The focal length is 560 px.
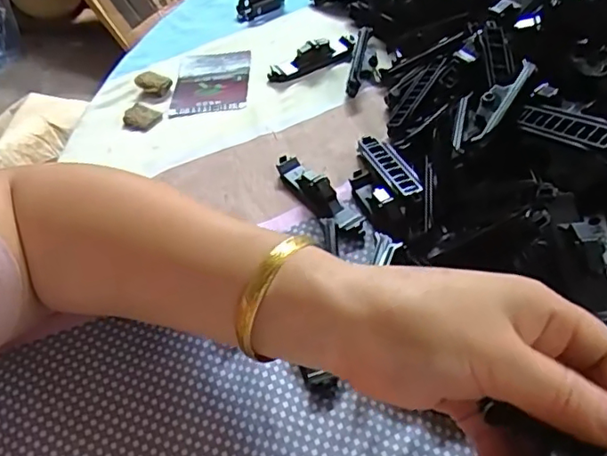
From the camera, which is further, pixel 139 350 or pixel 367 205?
pixel 367 205

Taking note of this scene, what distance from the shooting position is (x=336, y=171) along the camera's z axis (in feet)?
1.28

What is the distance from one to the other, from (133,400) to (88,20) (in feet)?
7.42

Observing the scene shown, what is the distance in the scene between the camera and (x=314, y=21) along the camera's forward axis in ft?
1.74

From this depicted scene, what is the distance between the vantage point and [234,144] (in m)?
0.41

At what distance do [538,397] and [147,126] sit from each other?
0.34 meters

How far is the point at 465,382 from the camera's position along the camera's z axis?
0.639 feet

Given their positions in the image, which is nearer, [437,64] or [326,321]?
[326,321]

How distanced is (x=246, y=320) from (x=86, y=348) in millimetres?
126

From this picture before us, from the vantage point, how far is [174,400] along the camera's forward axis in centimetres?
28.9

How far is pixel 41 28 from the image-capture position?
2.37 meters

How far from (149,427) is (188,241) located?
103 millimetres

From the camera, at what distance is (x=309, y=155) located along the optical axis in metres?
0.40

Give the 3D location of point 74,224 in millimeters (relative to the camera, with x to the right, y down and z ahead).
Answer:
(-108, -1, 267)

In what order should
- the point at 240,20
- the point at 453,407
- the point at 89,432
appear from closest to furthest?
the point at 453,407 → the point at 89,432 → the point at 240,20

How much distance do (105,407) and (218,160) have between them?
182mm

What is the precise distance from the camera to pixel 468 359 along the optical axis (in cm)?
18.8

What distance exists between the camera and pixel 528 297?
0.20 metres

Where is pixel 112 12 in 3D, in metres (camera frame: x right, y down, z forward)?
(-0.665, -0.752, 1.978)

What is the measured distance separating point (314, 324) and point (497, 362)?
0.213 ft

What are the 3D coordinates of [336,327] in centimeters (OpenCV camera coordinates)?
(1.2, 3.5, 20.1)

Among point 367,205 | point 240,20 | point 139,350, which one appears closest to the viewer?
point 139,350

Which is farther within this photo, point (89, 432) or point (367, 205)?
point (367, 205)
